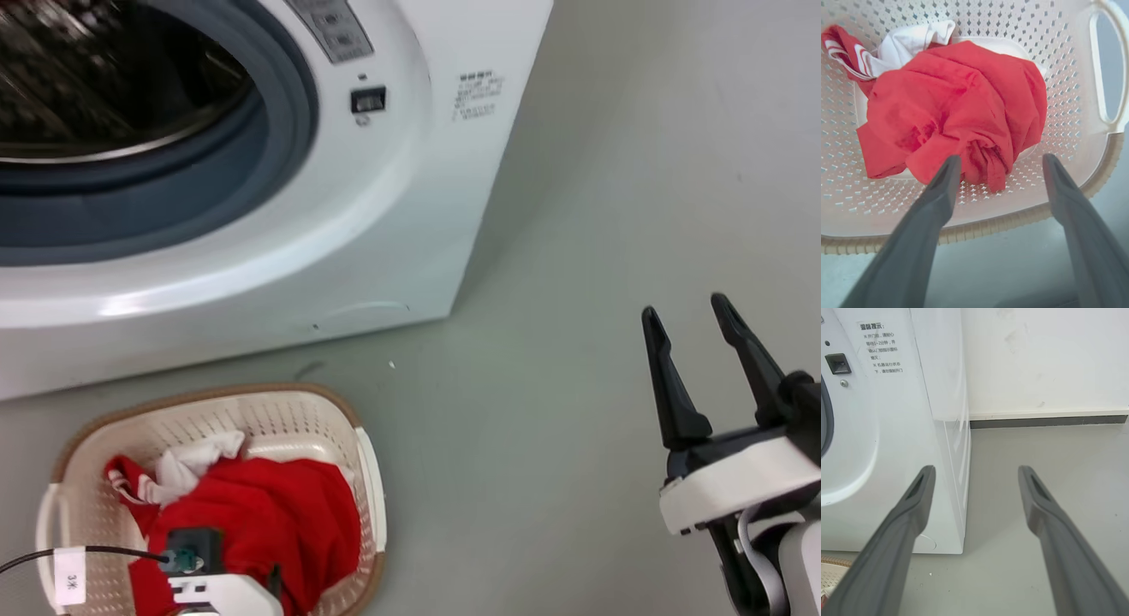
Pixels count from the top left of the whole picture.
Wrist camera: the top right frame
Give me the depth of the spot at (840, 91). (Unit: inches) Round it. 11 in
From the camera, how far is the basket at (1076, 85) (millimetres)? 226 mm
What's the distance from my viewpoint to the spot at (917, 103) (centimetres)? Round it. 23 cm
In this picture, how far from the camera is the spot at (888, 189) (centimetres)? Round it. 27 cm
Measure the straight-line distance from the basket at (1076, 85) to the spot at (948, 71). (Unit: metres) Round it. 0.14 m
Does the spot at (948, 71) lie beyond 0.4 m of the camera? no
